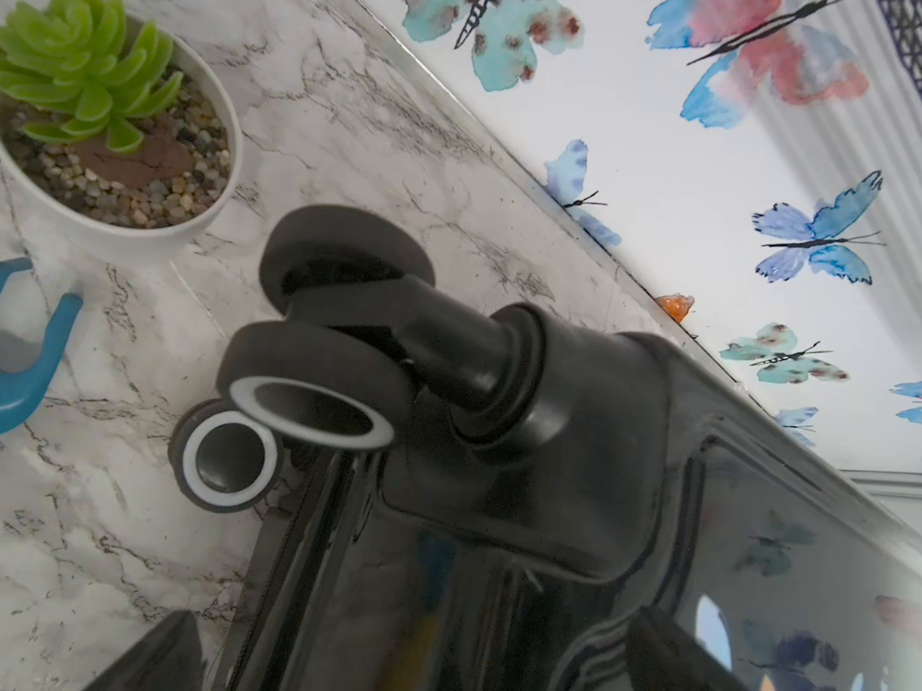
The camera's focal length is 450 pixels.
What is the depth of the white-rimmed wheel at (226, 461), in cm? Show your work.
True size ≈ 6.0 cm
Opposite edges: (175, 428), (268, 489)
Size in pixels = √((268 − 175)² + (489 − 428)²) = 111 px
Distance from the camera = focal length × true size ÷ size in pixels = 450 × 6.0 ÷ 111 = 24.3 cm
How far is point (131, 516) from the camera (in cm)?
24.7
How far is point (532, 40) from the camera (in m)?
0.344
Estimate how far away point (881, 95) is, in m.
0.309
